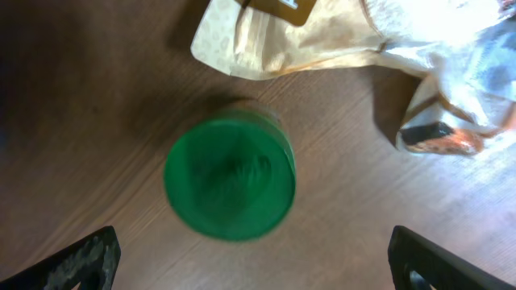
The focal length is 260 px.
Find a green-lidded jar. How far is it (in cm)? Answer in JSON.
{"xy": [230, 166], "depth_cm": 12.5}
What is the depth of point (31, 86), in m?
0.21
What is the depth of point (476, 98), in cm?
15.2
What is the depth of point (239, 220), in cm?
13.2
